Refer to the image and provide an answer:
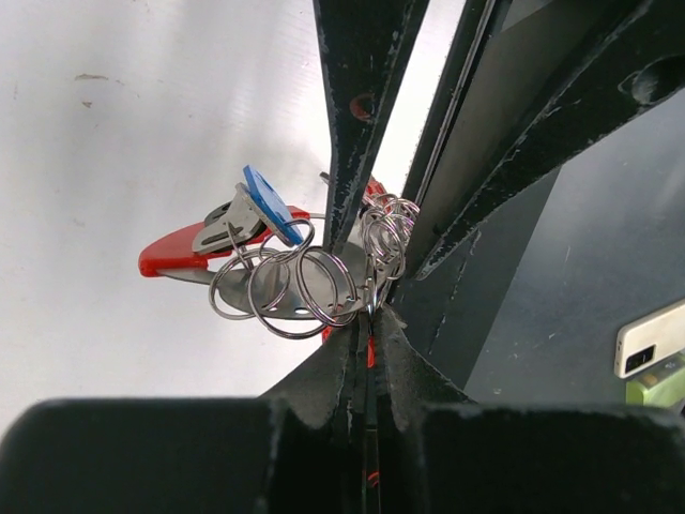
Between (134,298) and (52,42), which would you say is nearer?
(52,42)

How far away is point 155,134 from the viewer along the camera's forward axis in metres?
0.317

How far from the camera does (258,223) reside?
142mm

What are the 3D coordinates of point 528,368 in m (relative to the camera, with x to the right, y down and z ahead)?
(0.219, 0.132, 0.532)

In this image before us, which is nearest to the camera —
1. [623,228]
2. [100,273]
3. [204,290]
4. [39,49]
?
[39,49]

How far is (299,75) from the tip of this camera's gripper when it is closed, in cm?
23.9

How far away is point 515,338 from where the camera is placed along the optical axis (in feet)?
1.658

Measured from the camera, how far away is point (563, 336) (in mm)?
533

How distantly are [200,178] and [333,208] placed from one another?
254mm

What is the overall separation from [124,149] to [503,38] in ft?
0.940

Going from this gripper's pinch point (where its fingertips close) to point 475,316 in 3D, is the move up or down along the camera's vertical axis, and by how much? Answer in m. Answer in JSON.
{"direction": "down", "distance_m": 0.041}

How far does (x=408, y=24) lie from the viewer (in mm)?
67

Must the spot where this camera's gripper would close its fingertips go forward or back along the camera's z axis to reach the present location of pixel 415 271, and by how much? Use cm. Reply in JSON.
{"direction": "back", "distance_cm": 2.5}

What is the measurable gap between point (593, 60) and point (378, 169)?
12.53 inches

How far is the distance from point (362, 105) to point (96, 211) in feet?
0.965

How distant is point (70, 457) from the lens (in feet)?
0.106

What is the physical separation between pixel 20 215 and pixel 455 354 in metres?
0.388

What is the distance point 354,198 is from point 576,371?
1.872ft

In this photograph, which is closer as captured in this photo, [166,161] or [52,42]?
[52,42]

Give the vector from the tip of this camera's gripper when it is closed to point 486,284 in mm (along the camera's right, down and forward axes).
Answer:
(135, 8, 309)

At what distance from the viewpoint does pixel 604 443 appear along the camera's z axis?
1.19 inches

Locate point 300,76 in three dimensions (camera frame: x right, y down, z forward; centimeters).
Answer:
(-3.0, -12.8, 33.2)

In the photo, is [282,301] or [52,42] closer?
[282,301]

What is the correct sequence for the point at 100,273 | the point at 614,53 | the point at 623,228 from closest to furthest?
the point at 614,53 < the point at 100,273 < the point at 623,228

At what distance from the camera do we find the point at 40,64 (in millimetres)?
285

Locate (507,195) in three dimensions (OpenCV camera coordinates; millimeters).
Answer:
(33, -12, 92)

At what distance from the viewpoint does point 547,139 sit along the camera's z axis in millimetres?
77
